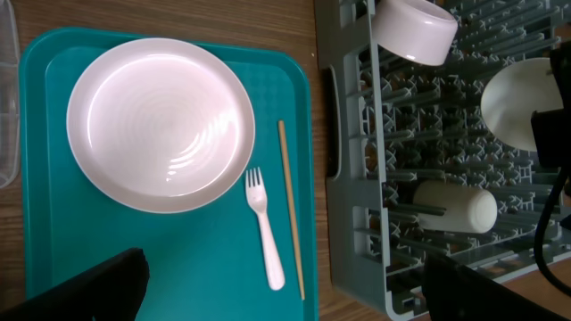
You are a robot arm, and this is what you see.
How far is it, along the gripper's heading, from the fingertips to the smooth teal plastic tray located at (201, 243)?
(A) 19.0 cm (B) 11.4 cm
Answer: A
to reach the white plate located at (161, 112) do the jaws go right?
(A) No (B) Yes
Answer: A
left shift needed to align gripper with the white fork located at (256, 196)?
(A) Yes (B) No
Answer: A
